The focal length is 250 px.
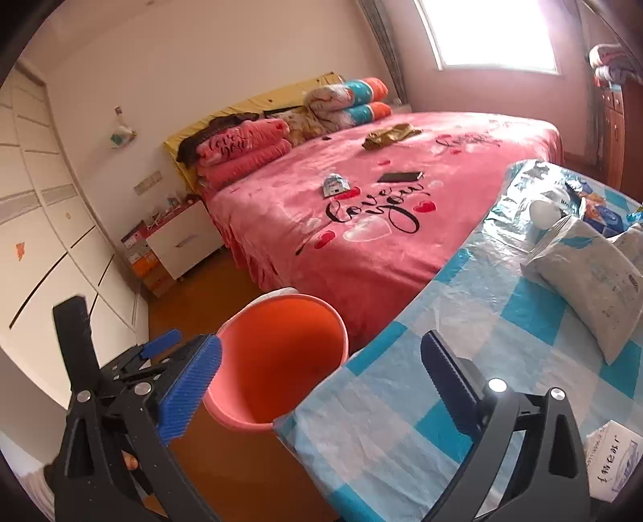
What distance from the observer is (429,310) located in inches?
7.52

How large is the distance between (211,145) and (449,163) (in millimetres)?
1356

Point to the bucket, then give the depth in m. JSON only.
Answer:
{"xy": [281, 349], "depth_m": 0.427}

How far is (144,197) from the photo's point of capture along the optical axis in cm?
159.4

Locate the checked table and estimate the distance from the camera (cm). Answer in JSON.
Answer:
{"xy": [402, 421], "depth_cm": 13.3}

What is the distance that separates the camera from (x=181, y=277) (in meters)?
1.69

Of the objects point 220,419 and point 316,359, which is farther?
point 316,359

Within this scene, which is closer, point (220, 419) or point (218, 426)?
point (220, 419)

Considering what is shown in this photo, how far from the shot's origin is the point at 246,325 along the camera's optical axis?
1.257 ft

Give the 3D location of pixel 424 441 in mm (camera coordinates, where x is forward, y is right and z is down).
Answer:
(117, 63, 111)

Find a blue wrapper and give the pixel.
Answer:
[603,217]

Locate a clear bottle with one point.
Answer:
[542, 212]

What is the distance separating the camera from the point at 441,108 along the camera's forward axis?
2225mm

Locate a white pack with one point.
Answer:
[611,453]

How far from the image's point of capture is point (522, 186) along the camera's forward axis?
0.27 m

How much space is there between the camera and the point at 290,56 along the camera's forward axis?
1.81 metres

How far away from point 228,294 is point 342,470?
4.497 feet

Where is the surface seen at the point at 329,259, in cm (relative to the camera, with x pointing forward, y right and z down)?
(48.9, 1.0, -1.3)

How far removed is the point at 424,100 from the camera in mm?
2312

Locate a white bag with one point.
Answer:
(582, 276)

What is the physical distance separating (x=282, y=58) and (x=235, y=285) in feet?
7.21

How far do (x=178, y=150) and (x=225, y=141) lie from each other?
380 millimetres
